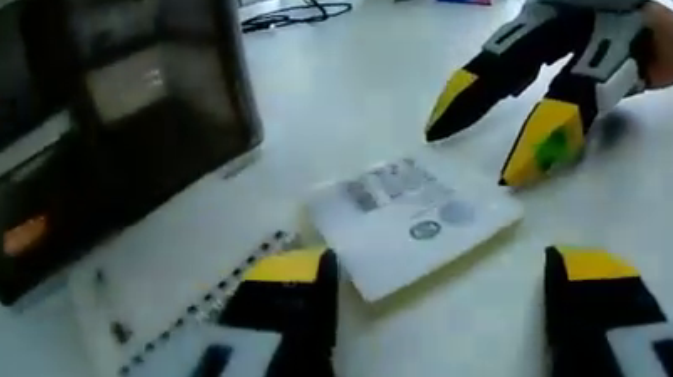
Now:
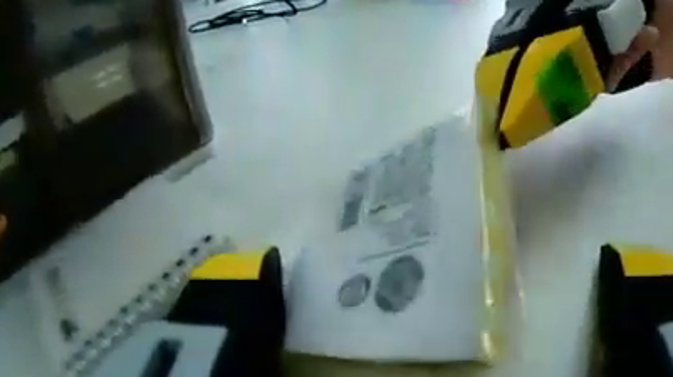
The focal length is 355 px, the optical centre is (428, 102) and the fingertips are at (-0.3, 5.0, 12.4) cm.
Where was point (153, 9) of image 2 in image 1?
[205, 12]
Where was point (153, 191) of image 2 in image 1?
[207, 190]
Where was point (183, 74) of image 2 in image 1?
[236, 77]
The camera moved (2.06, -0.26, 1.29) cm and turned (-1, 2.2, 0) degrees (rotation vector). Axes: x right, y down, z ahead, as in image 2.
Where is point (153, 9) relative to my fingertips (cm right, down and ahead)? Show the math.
In image 1: (205, 12)
Lens distortion: too large to triangulate
Estimated depth: about 14.4 cm
Right of the camera: about -14.9 cm
Down from the camera: about -5.1 cm
Offset = (right, down, depth) - fingertips = (-14.9, -5.1, 14.4) - (-0.3, 5.0, 12.4) = (-14.6, -10.1, 2.0) cm
Would closing now pinch that exact spot? no
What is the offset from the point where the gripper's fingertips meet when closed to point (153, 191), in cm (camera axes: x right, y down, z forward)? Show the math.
In image 1: (207, 190)
Lens distortion: too large to triangulate
Estimated depth: about 14.6 cm
Right of the camera: about -15.0 cm
Down from the camera: about 4.9 cm
Offset = (right, down, depth) - fingertips = (-15.0, 4.9, 14.6) - (-0.3, 5.0, 12.4) = (-14.7, -0.1, 2.2) cm
Would closing now pinch that exact spot? no
